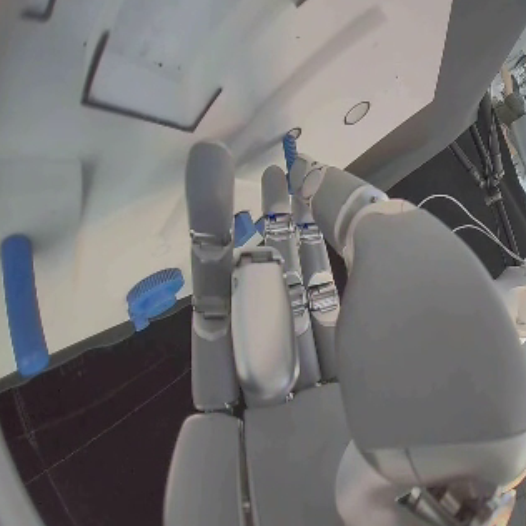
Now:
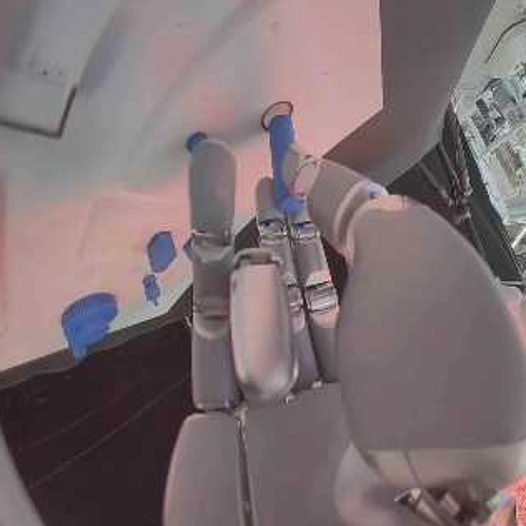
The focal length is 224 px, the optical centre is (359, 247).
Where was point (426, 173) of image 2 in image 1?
[460, 154]
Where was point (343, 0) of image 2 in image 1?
[424, 23]
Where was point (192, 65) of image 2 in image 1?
[308, 74]
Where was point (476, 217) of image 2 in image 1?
[507, 198]
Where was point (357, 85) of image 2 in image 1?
[418, 85]
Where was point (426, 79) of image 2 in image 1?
[472, 74]
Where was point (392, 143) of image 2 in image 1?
[434, 128]
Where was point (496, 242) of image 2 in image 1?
[524, 224]
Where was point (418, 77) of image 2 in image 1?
[466, 74]
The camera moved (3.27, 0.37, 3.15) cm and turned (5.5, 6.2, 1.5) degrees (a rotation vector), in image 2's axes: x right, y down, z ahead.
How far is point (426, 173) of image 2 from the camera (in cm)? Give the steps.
Match in image 1: (460, 154)
Lens distortion: too large to triangulate
Depth ≈ 65.2 cm
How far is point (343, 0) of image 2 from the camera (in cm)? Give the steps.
Match in image 1: (424, 23)
Lens distortion: too large to triangulate
Depth ≈ 9.0 cm
